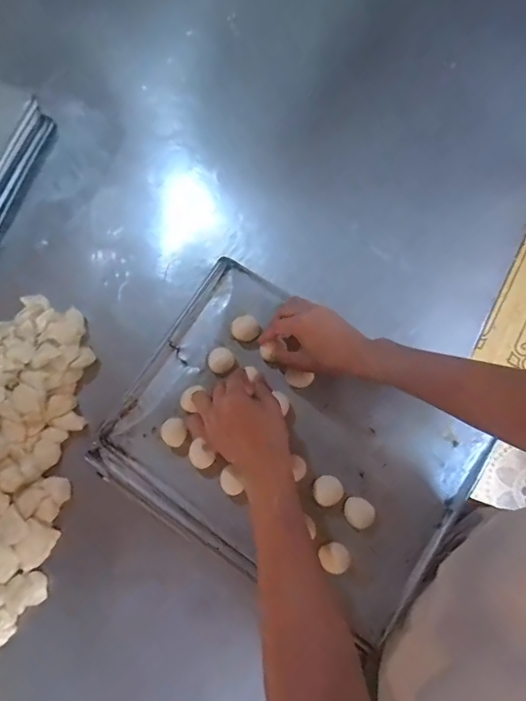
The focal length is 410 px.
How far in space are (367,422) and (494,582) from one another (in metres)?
0.238

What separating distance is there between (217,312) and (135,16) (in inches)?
25.58

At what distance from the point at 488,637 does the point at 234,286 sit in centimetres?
49.0

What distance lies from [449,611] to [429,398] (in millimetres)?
214

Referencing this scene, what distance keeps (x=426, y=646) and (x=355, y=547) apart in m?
0.144

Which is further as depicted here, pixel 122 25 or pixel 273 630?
pixel 122 25

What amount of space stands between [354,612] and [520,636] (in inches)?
10.19

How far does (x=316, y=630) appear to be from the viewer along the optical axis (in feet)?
1.243

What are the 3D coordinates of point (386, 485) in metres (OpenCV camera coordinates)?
(0.164, 0.179, 0.548)

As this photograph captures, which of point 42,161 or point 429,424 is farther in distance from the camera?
point 42,161

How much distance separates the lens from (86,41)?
0.786 metres

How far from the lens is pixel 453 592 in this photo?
1.407ft

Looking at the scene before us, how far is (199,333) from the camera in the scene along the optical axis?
1.993 ft

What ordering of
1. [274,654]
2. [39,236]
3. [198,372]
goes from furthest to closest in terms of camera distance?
[39,236]
[198,372]
[274,654]

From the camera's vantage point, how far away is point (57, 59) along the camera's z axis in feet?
2.539

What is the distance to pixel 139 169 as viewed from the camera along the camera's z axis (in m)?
0.752

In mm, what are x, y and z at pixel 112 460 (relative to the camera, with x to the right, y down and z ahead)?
(-211, 153, 576)

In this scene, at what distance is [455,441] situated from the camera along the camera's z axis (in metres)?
0.560

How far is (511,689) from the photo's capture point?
10.68 inches

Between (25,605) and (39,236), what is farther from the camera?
(39,236)

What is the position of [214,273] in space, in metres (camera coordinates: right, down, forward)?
(-0.075, -0.119, 0.635)

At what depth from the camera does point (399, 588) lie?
1.711ft

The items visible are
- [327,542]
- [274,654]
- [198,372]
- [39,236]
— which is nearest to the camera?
[274,654]
